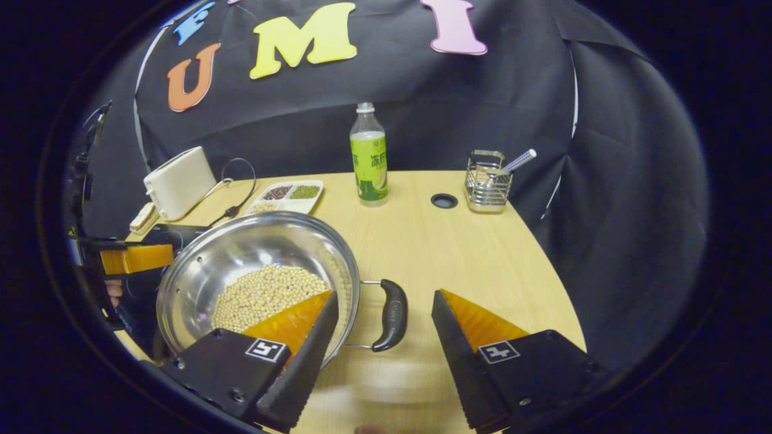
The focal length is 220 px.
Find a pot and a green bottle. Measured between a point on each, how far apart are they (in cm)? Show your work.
Pot: pixel (274, 237), depth ≈ 27.7 cm
Green bottle: pixel (367, 134), depth ≈ 33.9 cm
Difference across the image ≈ 22.7 cm
Depth difference = 33.9 - 27.7 = 6.2 cm
Total distance = √(difference across the image² + depth difference²) = √(22.7² + 6.2²) = 23.5 cm
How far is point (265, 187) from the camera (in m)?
0.508
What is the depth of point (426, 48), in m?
0.442
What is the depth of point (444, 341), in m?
0.103
